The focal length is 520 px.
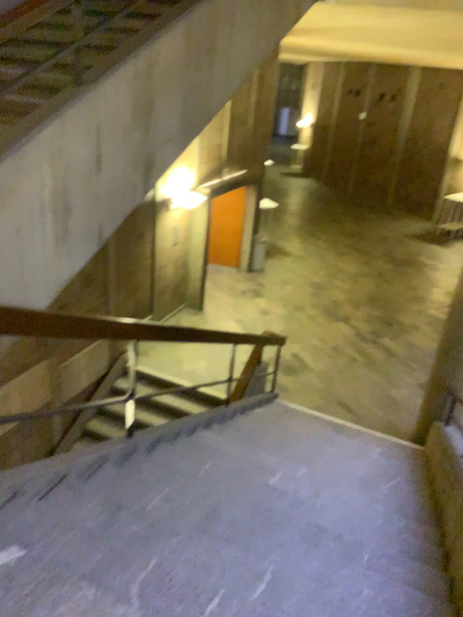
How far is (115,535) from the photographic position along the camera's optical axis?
7.25ft

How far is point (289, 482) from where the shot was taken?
3521 millimetres

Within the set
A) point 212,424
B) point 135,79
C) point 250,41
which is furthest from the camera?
point 212,424

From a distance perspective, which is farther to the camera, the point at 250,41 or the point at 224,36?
the point at 250,41

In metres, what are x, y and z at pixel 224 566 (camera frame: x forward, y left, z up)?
(2.16, 0.03, -1.11)

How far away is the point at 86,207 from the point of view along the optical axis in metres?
2.61

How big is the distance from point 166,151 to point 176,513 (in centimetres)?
210

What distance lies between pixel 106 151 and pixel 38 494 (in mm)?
1682

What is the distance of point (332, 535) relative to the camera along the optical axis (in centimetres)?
281

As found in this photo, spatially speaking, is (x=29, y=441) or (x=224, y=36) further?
(x=224, y=36)

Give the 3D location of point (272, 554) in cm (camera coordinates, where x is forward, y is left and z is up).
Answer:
(239, -19, -117)

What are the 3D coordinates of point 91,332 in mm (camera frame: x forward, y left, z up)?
(2523, 679, -151)

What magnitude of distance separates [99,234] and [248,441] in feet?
7.48

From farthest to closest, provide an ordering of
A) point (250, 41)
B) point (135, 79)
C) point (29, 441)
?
point (250, 41) > point (135, 79) > point (29, 441)

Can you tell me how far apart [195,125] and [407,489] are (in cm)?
324

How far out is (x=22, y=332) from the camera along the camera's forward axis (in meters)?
2.12

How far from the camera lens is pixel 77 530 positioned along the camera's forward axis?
2.17 meters

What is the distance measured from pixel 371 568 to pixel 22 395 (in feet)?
6.12

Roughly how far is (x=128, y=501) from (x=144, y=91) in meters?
2.17

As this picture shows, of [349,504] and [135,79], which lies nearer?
[135,79]

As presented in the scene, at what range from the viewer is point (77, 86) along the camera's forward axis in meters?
2.49

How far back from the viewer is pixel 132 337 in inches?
107

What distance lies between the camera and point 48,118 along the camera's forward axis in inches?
89.9
